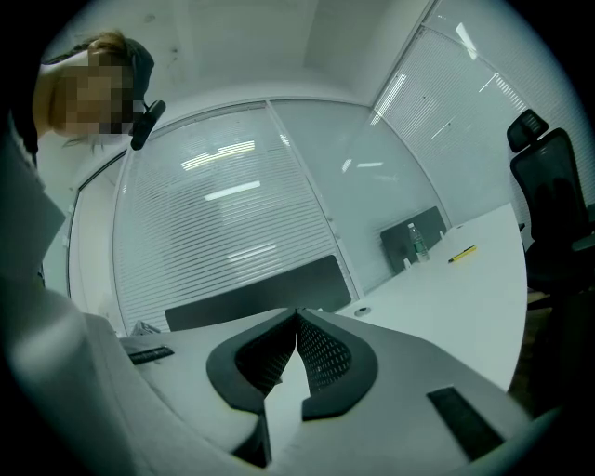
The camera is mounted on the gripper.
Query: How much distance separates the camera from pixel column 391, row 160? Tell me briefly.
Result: Roughly 36.9 in.
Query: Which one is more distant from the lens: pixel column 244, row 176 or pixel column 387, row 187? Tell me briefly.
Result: Pixel column 387, row 187.
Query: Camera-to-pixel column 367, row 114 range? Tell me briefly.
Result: 43.9 in from the camera.
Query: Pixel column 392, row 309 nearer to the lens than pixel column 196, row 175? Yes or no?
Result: Yes.
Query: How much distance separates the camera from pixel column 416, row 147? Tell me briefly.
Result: It's 39.2 in away.
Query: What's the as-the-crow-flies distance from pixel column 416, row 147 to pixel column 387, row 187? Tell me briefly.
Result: My estimate is 31.1 in.
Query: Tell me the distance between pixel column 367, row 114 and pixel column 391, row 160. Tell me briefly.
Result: Around 27.3 in, point to point.
